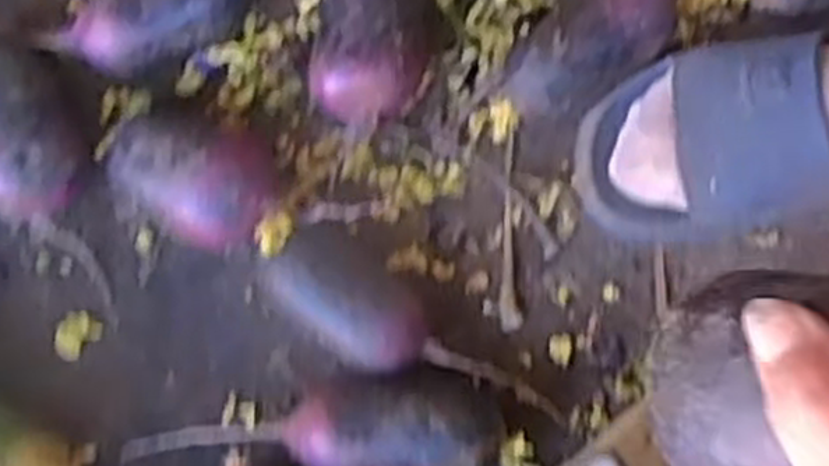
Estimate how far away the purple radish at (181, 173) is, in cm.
64.2
